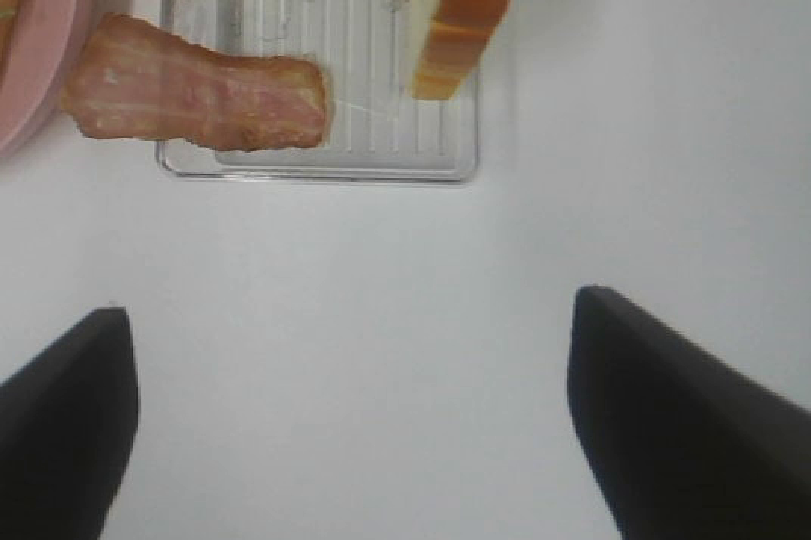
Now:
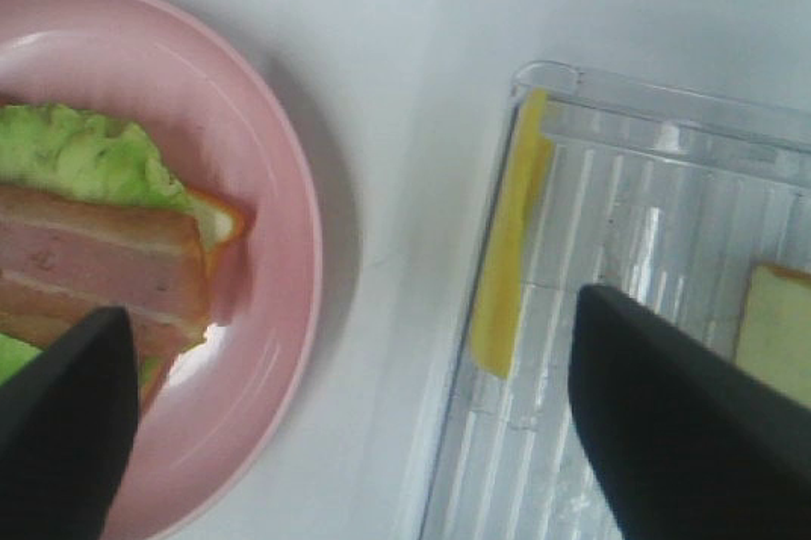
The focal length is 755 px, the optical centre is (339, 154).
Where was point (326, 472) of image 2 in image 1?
hidden
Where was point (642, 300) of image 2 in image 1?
out of view
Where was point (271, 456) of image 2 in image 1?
hidden
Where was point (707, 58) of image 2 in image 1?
out of view
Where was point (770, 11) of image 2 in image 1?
out of view
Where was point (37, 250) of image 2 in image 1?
out of view
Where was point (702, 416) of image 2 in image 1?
on the gripper
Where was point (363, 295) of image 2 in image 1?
out of view
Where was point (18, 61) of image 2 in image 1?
out of view
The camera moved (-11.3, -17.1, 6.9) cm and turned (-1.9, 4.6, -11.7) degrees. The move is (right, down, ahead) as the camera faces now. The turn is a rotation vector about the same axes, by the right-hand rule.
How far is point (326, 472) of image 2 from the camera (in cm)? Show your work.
Match in image 1: hidden, so can't triangulate
Estimated depth ≈ 28.3 cm
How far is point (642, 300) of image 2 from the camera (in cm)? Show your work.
Match in image 1: out of view, so can't triangulate
Estimated depth ≈ 27.7 cm
